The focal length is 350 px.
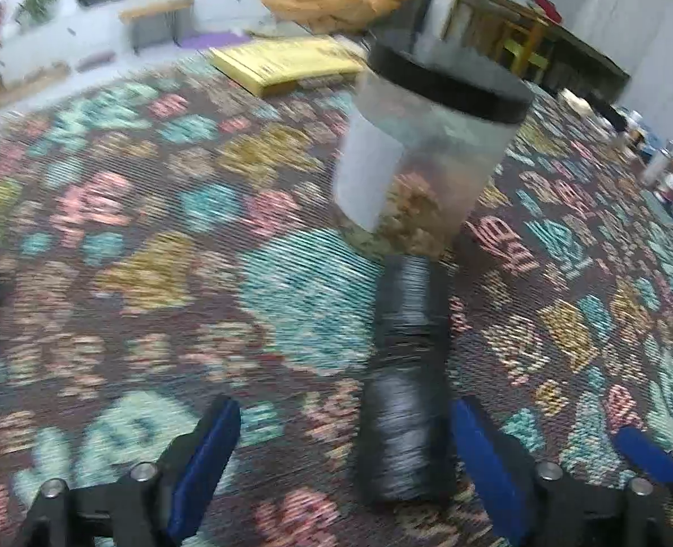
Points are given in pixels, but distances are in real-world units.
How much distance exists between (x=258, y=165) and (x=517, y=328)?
0.218m

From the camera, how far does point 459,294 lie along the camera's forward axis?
21.1cm

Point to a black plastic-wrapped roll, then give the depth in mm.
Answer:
[408,390], 131 mm

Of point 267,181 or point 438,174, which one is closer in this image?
point 438,174

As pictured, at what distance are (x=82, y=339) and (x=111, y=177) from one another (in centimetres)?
14.0

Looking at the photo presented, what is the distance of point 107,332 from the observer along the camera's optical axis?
156mm

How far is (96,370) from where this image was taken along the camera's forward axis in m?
0.143

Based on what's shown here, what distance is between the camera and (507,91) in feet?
0.424

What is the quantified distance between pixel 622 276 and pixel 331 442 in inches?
13.04

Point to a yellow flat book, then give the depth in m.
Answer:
(282, 62), 0.347 m

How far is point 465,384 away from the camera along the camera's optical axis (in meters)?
0.175

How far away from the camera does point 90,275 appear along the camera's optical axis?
0.175 meters

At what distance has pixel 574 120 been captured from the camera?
56.0cm

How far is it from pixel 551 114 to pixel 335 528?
2.309 ft

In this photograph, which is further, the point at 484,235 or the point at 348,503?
the point at 484,235

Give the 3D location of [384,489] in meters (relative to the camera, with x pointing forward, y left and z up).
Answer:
(0.110, -0.018, -0.080)

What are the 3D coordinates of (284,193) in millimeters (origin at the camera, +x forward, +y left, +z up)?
(238, 36, 56)

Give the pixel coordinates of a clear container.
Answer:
(425, 159)

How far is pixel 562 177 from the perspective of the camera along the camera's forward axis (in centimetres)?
35.7

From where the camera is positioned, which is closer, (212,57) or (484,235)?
(484,235)

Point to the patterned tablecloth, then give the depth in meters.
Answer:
(169, 272), 0.185 meters
